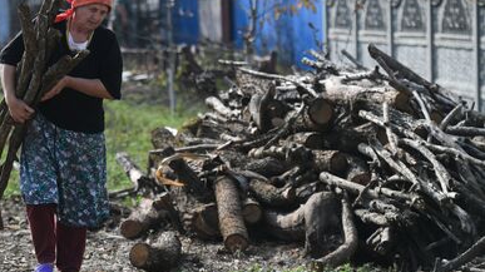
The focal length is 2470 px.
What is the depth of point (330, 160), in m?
17.000
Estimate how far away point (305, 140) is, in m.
17.531
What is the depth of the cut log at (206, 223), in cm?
1745.3
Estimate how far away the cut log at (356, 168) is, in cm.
1668.7
